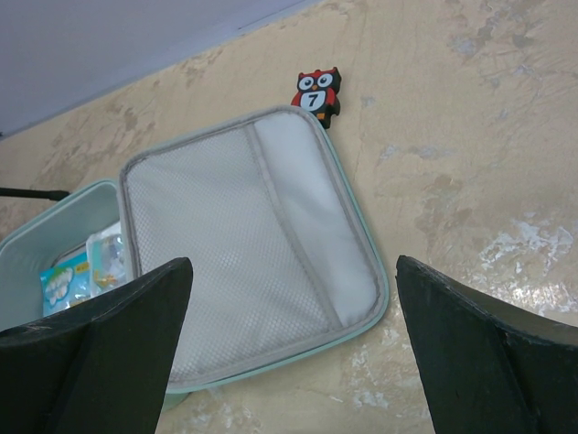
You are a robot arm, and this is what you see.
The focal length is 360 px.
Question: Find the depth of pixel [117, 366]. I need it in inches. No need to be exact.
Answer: 4 in

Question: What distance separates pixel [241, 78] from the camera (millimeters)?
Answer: 489 mm

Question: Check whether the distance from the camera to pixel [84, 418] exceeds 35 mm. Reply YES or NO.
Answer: YES

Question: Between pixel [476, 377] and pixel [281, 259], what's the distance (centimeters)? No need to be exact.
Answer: 25 cm

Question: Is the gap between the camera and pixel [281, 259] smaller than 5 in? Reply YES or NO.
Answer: NO

